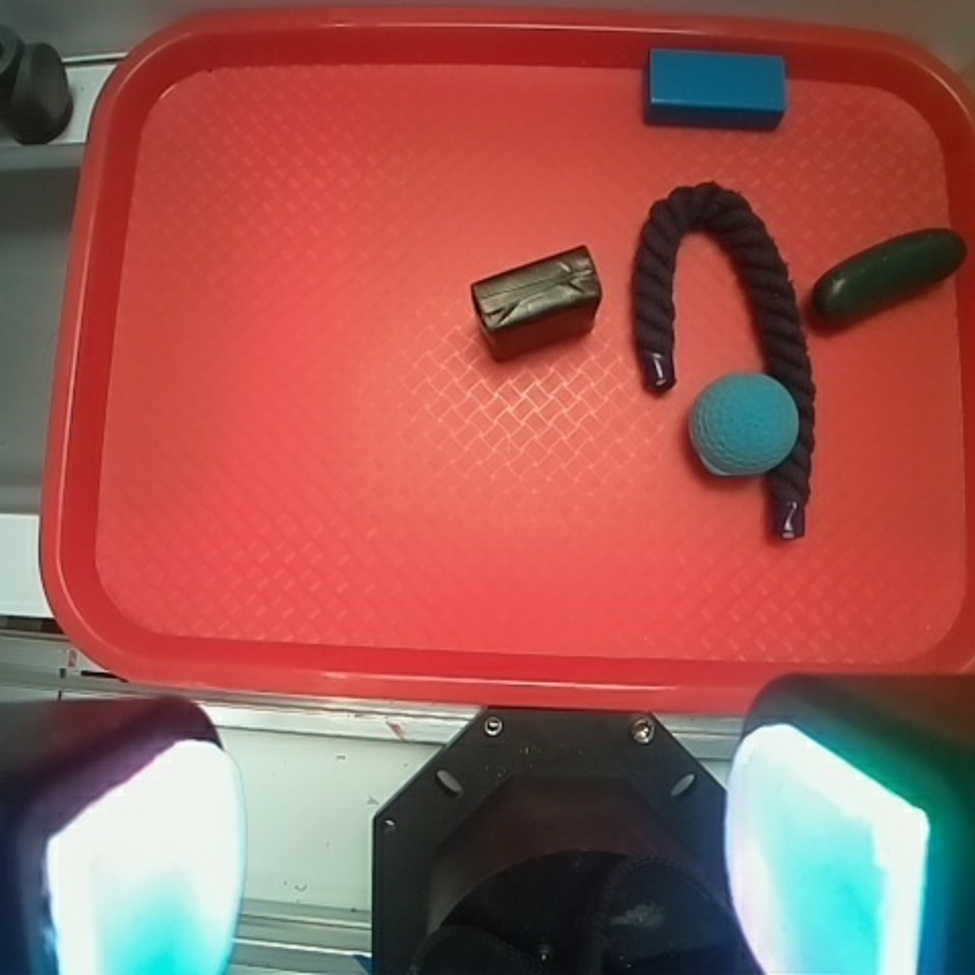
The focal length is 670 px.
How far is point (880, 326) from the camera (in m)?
0.289
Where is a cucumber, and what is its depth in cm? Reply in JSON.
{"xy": [888, 271], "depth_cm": 27.1}
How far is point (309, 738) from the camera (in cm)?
28.5
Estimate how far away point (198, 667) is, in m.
0.271
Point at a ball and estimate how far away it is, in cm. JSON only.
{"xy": [742, 425], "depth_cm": 25.4}
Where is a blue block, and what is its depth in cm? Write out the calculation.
Location: (718, 88)
Endpoints: (646, 86), (788, 93)
Apparent size = √((788 - 646)² + (93 - 86)²) = 142 px
True size ≈ 6.5 cm
Depth = focal length · true size / apparent size = 670 · 6.5 / 142 = 30.7 cm
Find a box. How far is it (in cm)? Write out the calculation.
Location: (539, 301)
Endpoints: (479, 324), (601, 283)
Apparent size = √((601 - 479)² + (324 - 283)²) = 129 px
True size ≈ 4.9 cm
Depth = focal length · true size / apparent size = 670 · 4.9 / 129 = 25.4 cm
